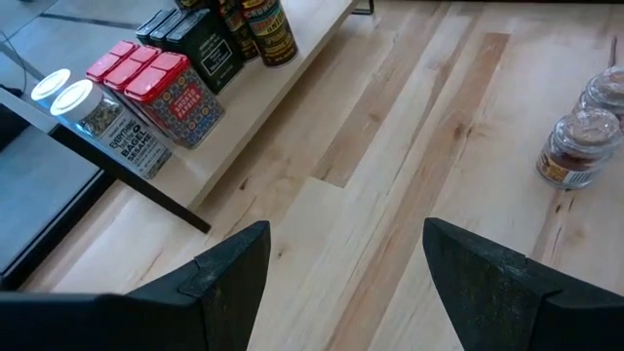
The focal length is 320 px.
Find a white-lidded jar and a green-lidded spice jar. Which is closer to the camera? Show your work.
White-lidded jar: at (94, 116), depth ~ 29.0 cm
Green-lidded spice jar: at (276, 30), depth ~ 36.6 cm
Compare the depths: 29.0 < 36.6
Closer: white-lidded jar
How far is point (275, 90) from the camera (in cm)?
37.8
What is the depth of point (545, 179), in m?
0.27
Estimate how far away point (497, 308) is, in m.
0.07
